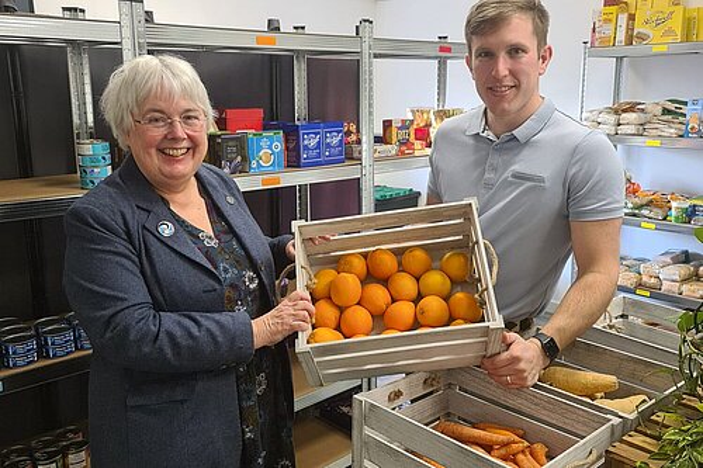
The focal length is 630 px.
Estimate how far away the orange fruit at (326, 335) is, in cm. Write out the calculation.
Endpoints: (308, 340), (343, 336)
Physical span: about 7.4 cm
Apparent span = sqrt((343 - 308)^2 + (340 - 336)^2) = 35 px
Depth = focal length * physical span / apparent span = 630 * 7.4 / 35 = 133.2 cm
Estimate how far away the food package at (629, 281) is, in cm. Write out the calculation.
Endpoints: (618, 277), (640, 281)
Physical span: about 13.3 cm
Apparent span = sqrt((640 - 618)^2 + (281 - 277)^2) = 22 px
Depth = focal length * physical span / apparent span = 630 * 13.3 / 22 = 380.9 cm
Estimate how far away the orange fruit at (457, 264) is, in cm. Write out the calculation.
Endpoints: (455, 250), (455, 282)
Physical span: about 7.4 cm
Apparent span = 282 - 250 = 32 px
Depth = focal length * physical span / apparent span = 630 * 7.4 / 32 = 145.7 cm
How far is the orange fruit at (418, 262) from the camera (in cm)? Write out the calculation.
Endpoints: (401, 262), (431, 262)
Physical span: about 7.1 cm
Apparent span = 431 - 401 = 30 px
Depth = focal length * physical span / apparent span = 630 * 7.1 / 30 = 149.1 cm
